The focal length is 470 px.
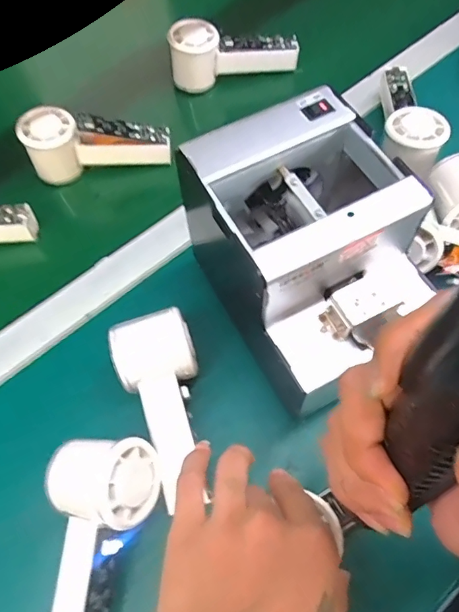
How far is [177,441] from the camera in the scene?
1.136 feet

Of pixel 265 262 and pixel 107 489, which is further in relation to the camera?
pixel 265 262

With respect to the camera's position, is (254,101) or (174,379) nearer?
(174,379)

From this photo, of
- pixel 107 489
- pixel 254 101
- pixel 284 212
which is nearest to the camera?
pixel 107 489

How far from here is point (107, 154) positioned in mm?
503

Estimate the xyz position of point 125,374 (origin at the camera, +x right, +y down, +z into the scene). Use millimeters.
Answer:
(-79, 52, 357)

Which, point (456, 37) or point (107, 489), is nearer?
point (107, 489)

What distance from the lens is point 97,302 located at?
0.440m

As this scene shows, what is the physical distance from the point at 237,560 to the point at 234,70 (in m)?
0.541

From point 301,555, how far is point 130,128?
0.427 m

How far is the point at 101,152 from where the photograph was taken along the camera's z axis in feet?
1.642

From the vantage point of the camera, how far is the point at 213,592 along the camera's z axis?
7.86 inches

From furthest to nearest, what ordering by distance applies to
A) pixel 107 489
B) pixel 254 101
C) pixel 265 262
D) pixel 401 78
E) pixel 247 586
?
pixel 254 101, pixel 401 78, pixel 265 262, pixel 107 489, pixel 247 586

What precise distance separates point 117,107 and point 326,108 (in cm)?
70.5

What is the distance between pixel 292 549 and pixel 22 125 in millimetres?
460

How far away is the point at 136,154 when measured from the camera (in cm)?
50.3

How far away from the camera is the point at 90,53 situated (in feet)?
2.860

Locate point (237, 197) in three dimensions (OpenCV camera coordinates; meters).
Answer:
(0.006, -0.079, 0.345)

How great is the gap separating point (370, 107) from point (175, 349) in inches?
14.88

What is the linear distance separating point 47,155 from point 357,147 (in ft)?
1.085

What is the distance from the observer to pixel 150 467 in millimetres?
327

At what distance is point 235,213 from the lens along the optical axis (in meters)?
0.355

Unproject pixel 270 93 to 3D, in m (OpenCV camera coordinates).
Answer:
(0.052, -0.272, 0.604)
